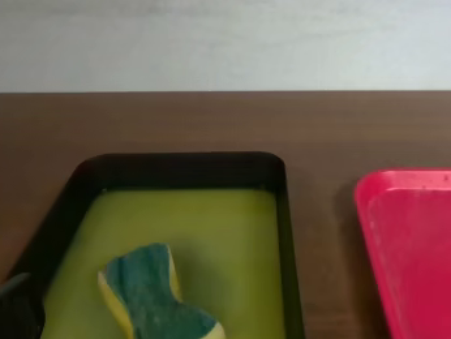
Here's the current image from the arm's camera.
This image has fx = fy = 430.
claw alignment to the sponge at [176, 334] (mm): left 45; down 136
the sponge at [176, 334] ahead of fingertips along the approach axis (mm): 102
